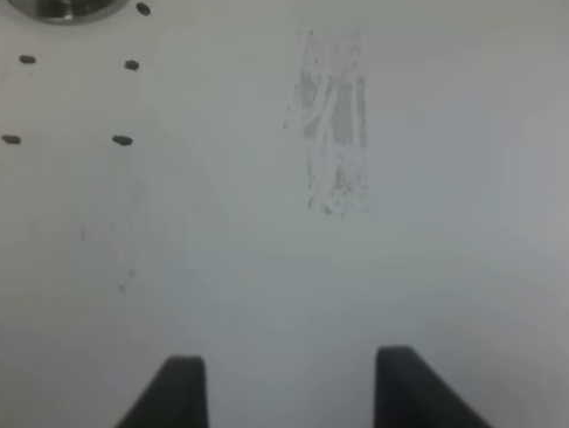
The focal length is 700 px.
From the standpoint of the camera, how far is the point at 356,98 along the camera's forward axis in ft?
1.59

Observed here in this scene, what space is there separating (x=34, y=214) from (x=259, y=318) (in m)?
0.15

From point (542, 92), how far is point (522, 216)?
0.362 ft

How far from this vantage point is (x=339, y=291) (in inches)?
15.72

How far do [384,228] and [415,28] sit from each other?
0.18 metres

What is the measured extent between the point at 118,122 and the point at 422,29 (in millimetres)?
235

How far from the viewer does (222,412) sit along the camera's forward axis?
1.168ft

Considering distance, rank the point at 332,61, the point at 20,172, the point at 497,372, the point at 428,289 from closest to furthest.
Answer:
the point at 497,372, the point at 428,289, the point at 20,172, the point at 332,61

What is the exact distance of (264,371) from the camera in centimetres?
37.0

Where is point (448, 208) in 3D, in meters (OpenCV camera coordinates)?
(0.100, -0.003, 0.436)

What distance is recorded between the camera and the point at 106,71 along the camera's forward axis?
490 mm

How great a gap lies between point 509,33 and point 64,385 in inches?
15.54

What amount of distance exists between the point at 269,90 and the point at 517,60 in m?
0.18

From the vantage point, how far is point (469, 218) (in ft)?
1.42

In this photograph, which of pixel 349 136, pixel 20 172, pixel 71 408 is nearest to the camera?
pixel 71 408

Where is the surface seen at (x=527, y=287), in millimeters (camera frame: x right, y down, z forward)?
(137, 41, 407)

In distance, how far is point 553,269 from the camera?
415 mm

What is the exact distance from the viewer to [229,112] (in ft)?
1.55

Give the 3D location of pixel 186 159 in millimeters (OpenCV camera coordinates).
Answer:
(-63, -35, 448)

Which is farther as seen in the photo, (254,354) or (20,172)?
(20,172)

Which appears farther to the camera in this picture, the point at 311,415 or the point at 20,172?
the point at 20,172

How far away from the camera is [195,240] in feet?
1.36
